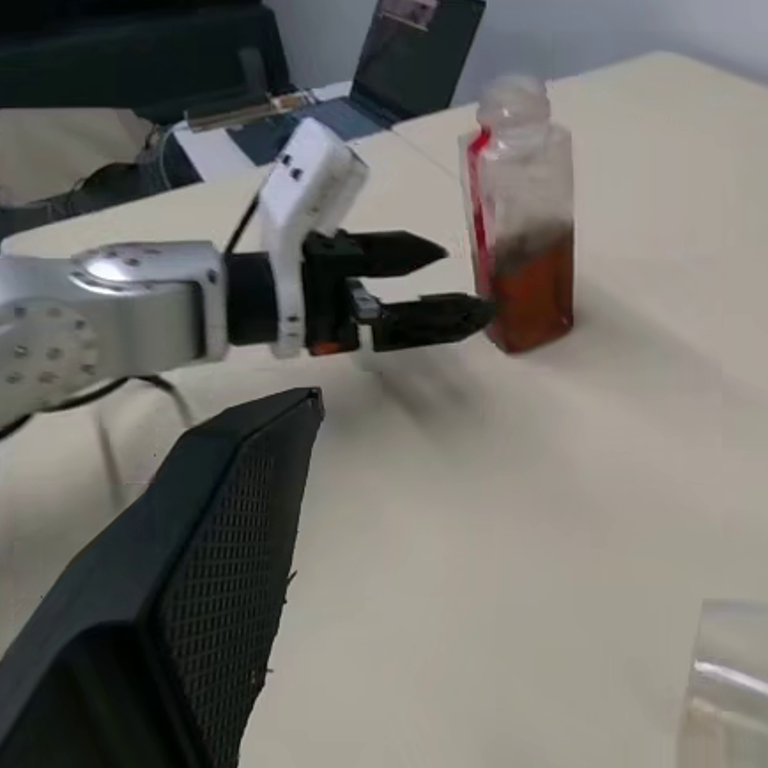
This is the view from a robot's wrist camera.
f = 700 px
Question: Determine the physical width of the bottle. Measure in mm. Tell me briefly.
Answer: Best guess: 58 mm.

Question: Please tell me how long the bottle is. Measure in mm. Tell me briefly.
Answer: Best guess, 156 mm.

